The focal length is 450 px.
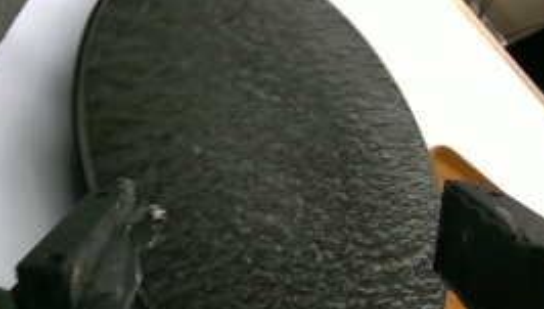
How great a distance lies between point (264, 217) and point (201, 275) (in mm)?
44

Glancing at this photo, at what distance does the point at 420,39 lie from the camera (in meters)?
0.429

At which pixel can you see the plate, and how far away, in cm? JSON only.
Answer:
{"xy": [262, 177], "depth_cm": 19.4}

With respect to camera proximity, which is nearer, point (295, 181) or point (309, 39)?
point (295, 181)

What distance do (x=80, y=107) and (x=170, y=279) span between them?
0.195ft

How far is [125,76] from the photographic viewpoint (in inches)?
6.08

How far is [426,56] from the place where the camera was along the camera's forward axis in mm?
425

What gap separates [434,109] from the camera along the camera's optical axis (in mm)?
394

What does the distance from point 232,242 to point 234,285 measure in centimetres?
1.7

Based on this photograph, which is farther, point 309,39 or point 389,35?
point 389,35

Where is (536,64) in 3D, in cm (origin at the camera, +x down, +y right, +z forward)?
(-27.3, 80.6, 139.1)

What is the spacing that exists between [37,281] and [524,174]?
1.819 ft

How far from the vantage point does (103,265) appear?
0.236 feet

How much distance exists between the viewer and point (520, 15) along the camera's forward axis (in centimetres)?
157.3

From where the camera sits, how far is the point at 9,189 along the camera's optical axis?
0.129m

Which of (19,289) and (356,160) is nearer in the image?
(19,289)

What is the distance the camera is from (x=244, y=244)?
0.173 m

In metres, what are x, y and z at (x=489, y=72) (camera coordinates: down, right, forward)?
(-0.102, 0.273, 0.573)
